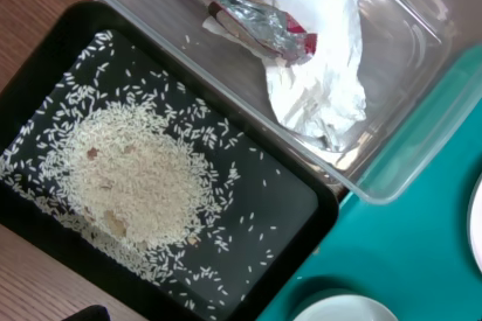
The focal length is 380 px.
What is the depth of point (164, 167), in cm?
34.3
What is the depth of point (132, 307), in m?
0.356
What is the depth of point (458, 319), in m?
0.408
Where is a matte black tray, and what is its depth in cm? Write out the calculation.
Position in the image: (273, 200)
Opposite edges: (9, 82), (278, 290)
Size in pixels = √((278 − 9)² + (290 − 82)²) = 340 px
Actual size ≈ 29.7 cm
Distance from the camera = focal length × actual size / size in pixels = 380 × 29.7 / 340 = 33.2 cm
